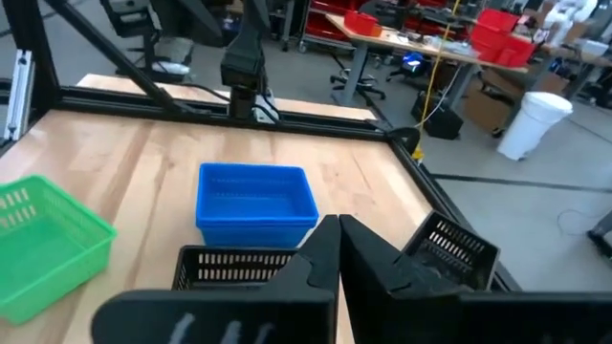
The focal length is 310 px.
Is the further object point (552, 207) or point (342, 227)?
point (552, 207)

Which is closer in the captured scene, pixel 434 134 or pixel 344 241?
pixel 344 241

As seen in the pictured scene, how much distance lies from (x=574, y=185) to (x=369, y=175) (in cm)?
276.6

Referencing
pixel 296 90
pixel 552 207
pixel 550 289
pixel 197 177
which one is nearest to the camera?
pixel 197 177

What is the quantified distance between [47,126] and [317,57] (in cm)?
379.6

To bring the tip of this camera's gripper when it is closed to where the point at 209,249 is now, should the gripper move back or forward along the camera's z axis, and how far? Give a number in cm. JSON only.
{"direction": "forward", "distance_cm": 23.3}

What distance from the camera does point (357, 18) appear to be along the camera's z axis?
7.256ft

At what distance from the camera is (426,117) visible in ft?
9.13

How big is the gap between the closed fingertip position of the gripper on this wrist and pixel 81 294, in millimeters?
343

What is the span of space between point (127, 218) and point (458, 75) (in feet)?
9.78

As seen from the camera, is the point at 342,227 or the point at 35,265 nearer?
the point at 342,227

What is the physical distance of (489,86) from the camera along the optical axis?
3.02m

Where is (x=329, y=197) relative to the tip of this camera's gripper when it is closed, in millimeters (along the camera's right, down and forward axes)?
(35, 23, 431)

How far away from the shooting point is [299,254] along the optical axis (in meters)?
0.07

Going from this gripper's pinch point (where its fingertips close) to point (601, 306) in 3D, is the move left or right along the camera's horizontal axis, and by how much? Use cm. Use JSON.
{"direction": "right", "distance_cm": 2.2}

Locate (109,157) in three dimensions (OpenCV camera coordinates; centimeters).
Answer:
(-31.9, -2.7, 50.6)

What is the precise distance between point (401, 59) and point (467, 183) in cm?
252.0

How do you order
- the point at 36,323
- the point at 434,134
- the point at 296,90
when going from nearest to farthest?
the point at 36,323, the point at 434,134, the point at 296,90

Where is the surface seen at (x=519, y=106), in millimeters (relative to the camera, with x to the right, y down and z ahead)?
(1917, -594, 2715)

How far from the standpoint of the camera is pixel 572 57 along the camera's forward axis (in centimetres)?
243.5

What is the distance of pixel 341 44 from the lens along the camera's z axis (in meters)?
4.05

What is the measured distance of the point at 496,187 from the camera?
222.5 cm

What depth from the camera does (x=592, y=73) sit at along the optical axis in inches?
104.37

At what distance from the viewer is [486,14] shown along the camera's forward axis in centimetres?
228.6

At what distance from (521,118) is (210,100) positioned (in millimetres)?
2659

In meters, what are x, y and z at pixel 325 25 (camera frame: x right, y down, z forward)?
(0.285, -1.894, 3.933)

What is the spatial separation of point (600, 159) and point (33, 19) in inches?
166.20
